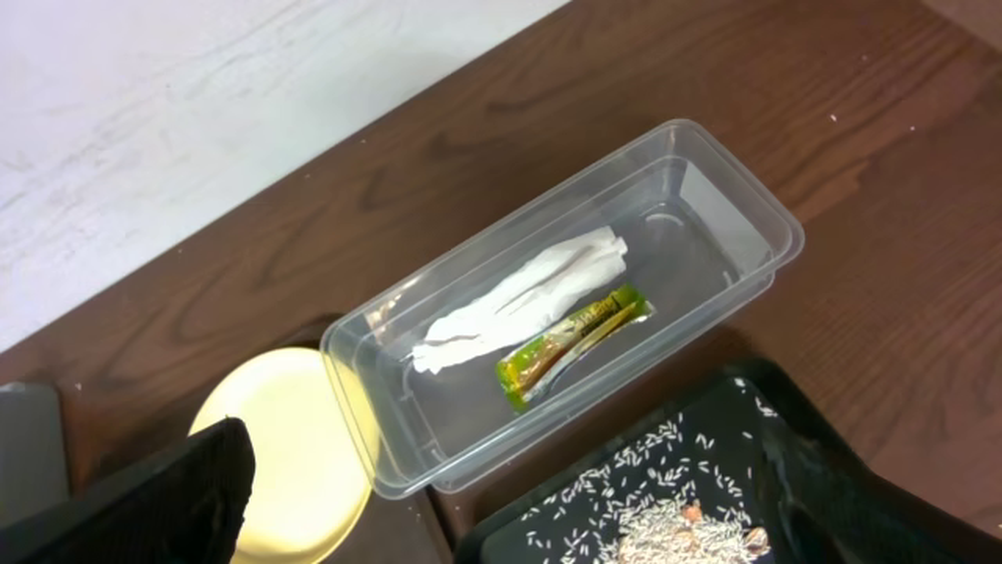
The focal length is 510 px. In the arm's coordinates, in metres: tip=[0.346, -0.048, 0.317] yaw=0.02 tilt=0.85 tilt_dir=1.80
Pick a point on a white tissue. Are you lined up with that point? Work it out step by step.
White tissue: pixel (580, 265)
Spot straight below the gripper: (598, 488)
Gap right in the image ~ -0.001 m
Gap up in the image ~ 0.172 m
Image right, in the arm's axes = (cos(yaw), sin(yaw)) = (cos(0.02), sin(0.02)) = (1.000, 0.020)
Image up, in the arm's axes = (-sin(yaw), cos(yaw)) = (-0.020, 1.000)
Move = gap right * image right + gap up * image up = -0.001 * (1.000, 0.020) + 0.172 * (-0.020, 1.000) = (-0.004, 0.172) m
Target = tip + move = (0.346, -0.048) + (-0.004, 0.172) = (0.342, 0.124) m
Length of the move = sqrt((-0.004)**2 + 0.172**2) = 0.172 m
Lined up (within 0.02 m)? 0.172 >= 0.02, so no
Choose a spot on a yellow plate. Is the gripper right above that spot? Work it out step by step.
Yellow plate: pixel (310, 480)
Spot straight below the gripper: (598, 488)
Gap right in the image ~ -0.243 m
Gap up in the image ~ 0.006 m
Image right, in the arm's axes = (cos(yaw), sin(yaw)) = (cos(0.02), sin(0.02)) = (1.000, 0.020)
Image up, in the arm's axes = (-sin(yaw), cos(yaw)) = (-0.020, 1.000)
Move = gap right * image right + gap up * image up = -0.243 * (1.000, 0.020) + 0.006 * (-0.020, 1.000) = (-0.243, 0.001) m
Target = tip + move = (0.346, -0.048) + (-0.243, 0.001) = (0.103, -0.047) m
Length of the move = sqrt((-0.243)**2 + 0.001**2) = 0.243 m
Lined up (within 0.02 m)? 0.243 >= 0.02, so no
